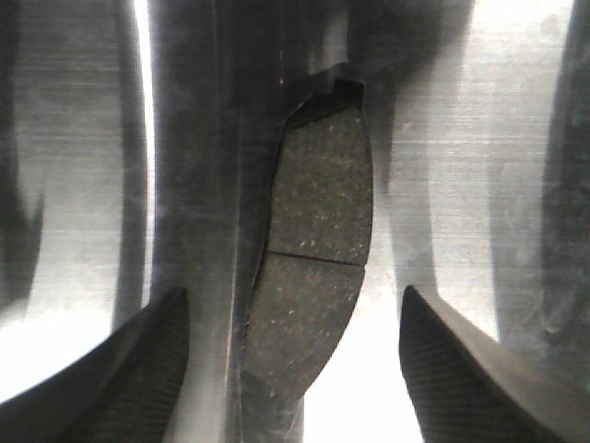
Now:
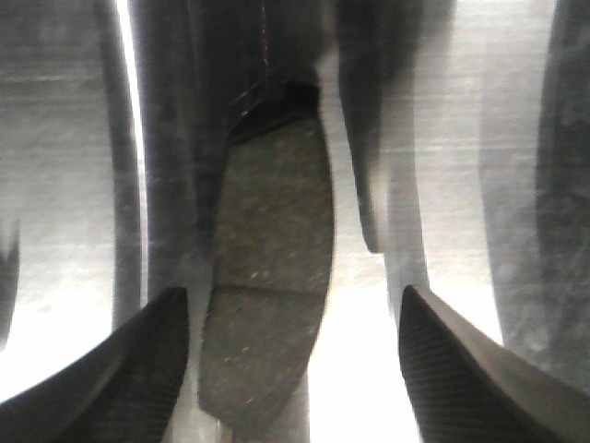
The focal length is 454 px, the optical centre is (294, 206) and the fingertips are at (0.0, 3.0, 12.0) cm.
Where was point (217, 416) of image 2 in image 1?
[257, 375]
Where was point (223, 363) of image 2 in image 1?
[270, 324]
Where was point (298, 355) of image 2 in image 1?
[337, 321]
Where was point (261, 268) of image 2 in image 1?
[309, 237]
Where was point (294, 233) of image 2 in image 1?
[340, 207]
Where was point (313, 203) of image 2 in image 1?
[358, 181]
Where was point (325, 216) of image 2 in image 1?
[368, 193]
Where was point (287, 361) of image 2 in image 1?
[327, 326]
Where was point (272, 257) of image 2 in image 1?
[319, 228]
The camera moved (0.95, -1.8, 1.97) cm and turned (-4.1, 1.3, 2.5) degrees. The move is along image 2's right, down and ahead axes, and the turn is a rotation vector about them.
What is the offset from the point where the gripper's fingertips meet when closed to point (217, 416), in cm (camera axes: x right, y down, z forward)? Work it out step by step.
Same point in image 1: (257, 375)
Lens distortion: small
Corrected for the turn = (257, 375) rotated by (4.1, -1.3, -2.5) degrees = (254, 341)
Parallax in y = 341 − 416 = -75 px
Pixels from centre = 341 − 206 = 135 px
Depth = (focal length × move down − pixels from centre × move ahead) / parallax = (454 × (-1.8) − 135 × 1.97) / (-75) = (-817.2 − 265.95) / (-75) = -1083.15 / (-75) = 14.4 cm
Right of the camera = (x − centre x) × depth / focal length = (217 − 294) × 14.4 / 454 = -2.4 cm
Down from the camera = (y − centre y) × depth / focal length = (416 − 206) × 14.4 / 454 = 6.7 cm
From the fingertips = (right, down, depth) − fingertips = (-2.4, 6.7, 14.4) − (0.0, 3.0, 12.0) = (-2.4, 3.7, 2.4) cm
Between the fingers? no
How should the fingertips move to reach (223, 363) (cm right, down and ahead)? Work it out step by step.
Same point in image 1: (270, 324)
Lens distortion: small
Corrected for the turn = (270, 324) rotated by (4.1, -1.3, -2.5) degrees = (265, 291)
Parallax in y = 291 − 363 = -72 px
Pixels from centre = 291 − 206 = 85 px
Depth = (focal length × move down − pixels from centre × move ahead) / parallax = (454 × (-1.8) − 85 × 1.97) / (-72) = (-817.2 − 167.45) / (-72) = -984.65 / (-72) = 13.7 cm
Right of the camera = (x − centre x) × depth / focal length = (223 − 294) × 13.7 / 454 = -2.1 cm
Down from the camera = (y − centre y) × depth / focal length = (363 − 206) × 13.7 / 454 = 4.7 cm
From the fingertips = (right, down, depth) − fingertips = (-2.1, 4.7, 13.7) − (0.0, 3.0, 12.0) = (-2.1, 1.7, 1.7) cm
Between the fingers? no
